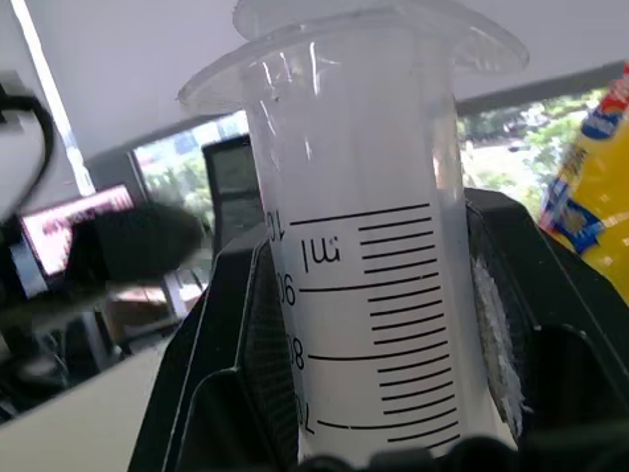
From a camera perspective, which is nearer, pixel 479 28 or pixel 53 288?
pixel 479 28

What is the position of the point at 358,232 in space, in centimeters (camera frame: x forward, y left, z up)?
(7.7, -0.7, 0.1)

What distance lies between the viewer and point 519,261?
0.071 metres

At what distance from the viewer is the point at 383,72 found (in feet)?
0.249

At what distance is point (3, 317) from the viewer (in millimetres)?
165

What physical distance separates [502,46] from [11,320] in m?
0.163

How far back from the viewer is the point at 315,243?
0.259 feet

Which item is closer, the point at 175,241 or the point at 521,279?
the point at 521,279

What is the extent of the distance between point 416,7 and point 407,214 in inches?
1.21

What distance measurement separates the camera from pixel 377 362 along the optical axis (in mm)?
80

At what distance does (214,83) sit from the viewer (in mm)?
85

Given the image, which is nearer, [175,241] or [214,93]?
[214,93]

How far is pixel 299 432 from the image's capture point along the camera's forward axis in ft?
0.276

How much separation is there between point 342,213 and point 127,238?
102mm

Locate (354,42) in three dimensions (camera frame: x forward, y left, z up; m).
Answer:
(0.075, -0.006, 0.028)

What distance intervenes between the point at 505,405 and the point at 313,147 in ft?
0.155

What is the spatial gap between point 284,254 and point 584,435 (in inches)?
1.85

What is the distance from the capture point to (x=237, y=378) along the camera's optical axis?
0.063 metres

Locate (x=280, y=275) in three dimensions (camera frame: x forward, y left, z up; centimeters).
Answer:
(8.5, 0.5, -0.6)

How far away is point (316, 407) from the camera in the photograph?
0.084m
